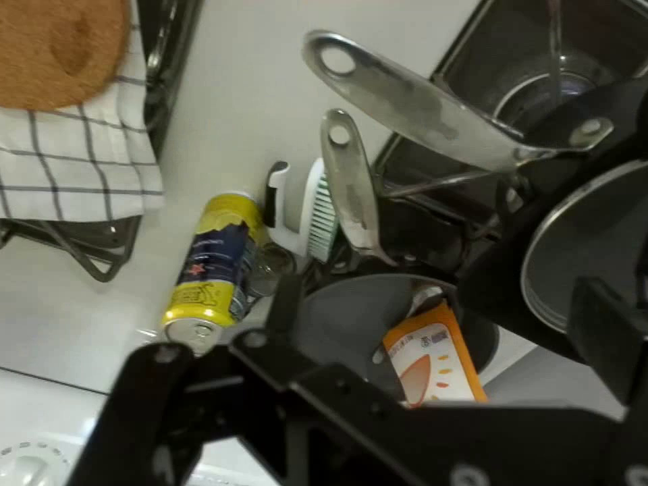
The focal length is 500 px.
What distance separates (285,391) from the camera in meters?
0.093

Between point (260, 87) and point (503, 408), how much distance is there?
33.7cm

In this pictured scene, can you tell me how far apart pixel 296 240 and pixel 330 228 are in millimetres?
36

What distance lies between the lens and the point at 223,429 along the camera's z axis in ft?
0.381

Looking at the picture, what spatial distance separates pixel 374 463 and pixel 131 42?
1.040 feet

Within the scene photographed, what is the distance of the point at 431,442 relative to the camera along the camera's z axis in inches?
2.95

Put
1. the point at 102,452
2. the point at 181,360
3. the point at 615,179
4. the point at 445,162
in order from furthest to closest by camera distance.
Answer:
the point at 445,162 > the point at 615,179 > the point at 181,360 > the point at 102,452

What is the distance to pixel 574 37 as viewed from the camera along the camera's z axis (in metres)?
0.343

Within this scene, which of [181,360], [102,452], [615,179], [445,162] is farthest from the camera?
[445,162]

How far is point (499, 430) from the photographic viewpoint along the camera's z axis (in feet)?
0.289

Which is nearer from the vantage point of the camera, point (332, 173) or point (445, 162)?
point (332, 173)

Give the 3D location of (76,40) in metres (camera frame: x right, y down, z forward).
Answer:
(-0.149, -0.123, 0.306)

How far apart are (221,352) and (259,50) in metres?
0.297

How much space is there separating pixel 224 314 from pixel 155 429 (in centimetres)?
29.1

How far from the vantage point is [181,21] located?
0.344 metres

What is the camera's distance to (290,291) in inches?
5.63

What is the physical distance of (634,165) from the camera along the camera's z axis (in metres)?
0.258

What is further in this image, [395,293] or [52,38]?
[395,293]

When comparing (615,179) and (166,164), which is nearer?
(615,179)

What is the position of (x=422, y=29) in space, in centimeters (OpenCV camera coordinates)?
(6.9, -15.0, 34.6)

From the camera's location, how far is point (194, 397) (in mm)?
108

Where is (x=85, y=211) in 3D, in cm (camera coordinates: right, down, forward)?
(-19.9, -2.6, 42.2)

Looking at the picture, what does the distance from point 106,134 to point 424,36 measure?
0.238 meters
